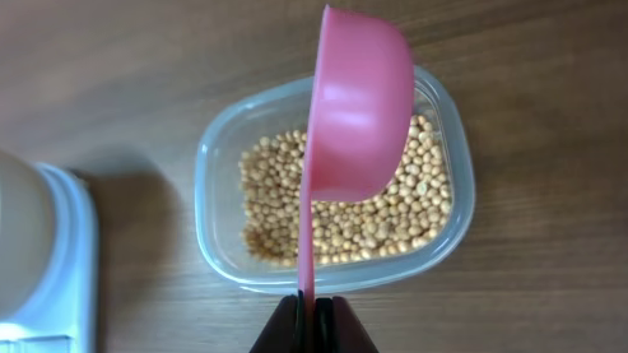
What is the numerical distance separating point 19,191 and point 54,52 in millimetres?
233

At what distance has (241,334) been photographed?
1.003 feet

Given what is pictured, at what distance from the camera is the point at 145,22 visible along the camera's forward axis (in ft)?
1.374

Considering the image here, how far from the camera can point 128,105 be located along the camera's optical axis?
0.403 meters

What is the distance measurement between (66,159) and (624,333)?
1.562ft

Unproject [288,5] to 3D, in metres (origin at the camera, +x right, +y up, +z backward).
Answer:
(-0.022, 0.147, -0.352)

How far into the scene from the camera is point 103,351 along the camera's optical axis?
35.1 centimetres

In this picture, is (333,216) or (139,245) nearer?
(333,216)

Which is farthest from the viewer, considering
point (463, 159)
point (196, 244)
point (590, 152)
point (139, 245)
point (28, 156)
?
point (28, 156)

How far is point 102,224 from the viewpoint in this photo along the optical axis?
38.2 centimetres

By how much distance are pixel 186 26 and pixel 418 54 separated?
0.750ft

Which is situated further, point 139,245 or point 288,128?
point 139,245

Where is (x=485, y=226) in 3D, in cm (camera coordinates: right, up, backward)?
(10.7, -3.1, -25.7)

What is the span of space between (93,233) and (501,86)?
1.165ft

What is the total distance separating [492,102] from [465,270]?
0.111 m

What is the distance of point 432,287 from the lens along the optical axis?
261mm

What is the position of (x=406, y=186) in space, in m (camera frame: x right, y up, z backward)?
(0.056, -0.006, -0.251)

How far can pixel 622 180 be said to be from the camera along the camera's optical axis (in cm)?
23.4

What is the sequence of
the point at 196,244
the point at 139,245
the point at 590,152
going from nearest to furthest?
the point at 590,152, the point at 196,244, the point at 139,245

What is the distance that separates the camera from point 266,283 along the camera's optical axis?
0.230 meters

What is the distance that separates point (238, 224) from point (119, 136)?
7.96 inches

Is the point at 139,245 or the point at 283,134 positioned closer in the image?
the point at 283,134

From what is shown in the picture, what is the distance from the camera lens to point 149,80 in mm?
398
